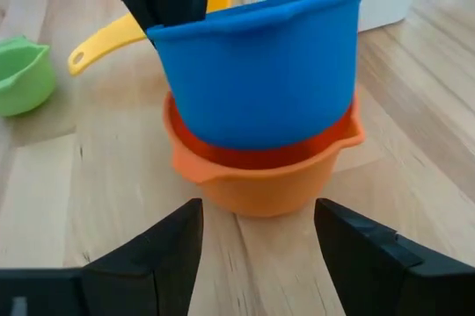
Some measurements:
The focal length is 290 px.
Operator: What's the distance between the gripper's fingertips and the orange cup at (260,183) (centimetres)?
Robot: 1.0 centimetres.
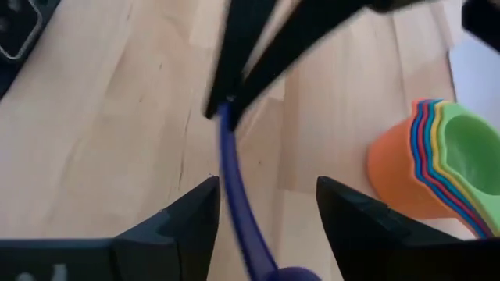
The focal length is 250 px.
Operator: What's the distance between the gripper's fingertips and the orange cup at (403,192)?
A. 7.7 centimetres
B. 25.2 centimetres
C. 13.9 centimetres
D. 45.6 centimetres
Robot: C
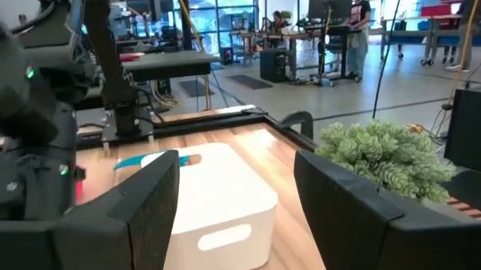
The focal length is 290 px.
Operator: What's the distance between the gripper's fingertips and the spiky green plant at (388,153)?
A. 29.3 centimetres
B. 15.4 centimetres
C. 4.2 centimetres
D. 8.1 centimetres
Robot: A
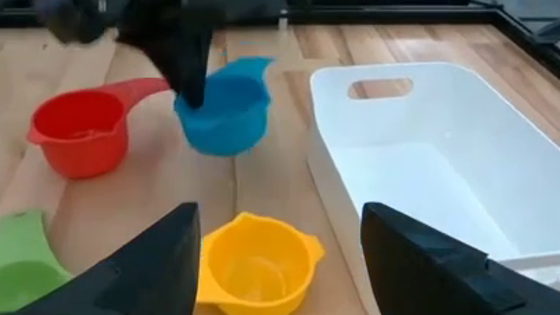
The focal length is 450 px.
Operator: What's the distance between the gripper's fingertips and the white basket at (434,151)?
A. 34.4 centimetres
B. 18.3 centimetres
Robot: A
